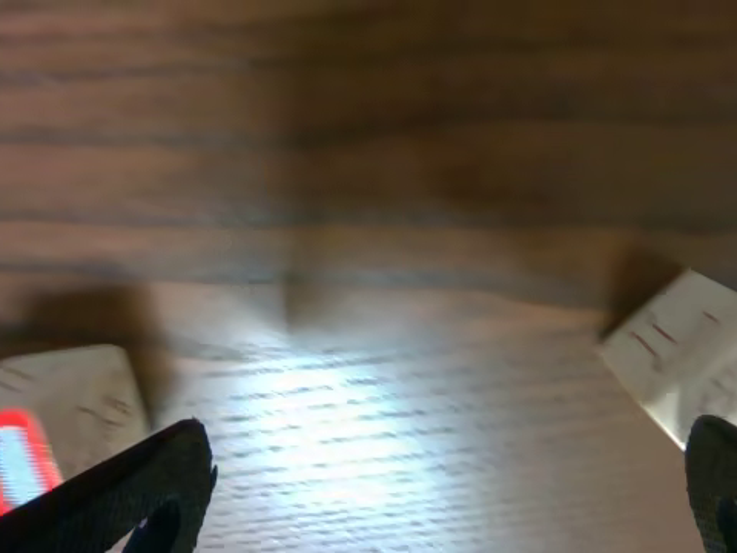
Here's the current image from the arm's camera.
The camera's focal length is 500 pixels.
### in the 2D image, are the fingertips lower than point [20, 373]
Yep

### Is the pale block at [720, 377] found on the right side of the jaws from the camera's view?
Yep

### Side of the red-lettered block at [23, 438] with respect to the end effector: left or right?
Left

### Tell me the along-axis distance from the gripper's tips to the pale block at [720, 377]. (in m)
Roughly 0.01 m

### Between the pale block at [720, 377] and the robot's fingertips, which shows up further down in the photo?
The robot's fingertips

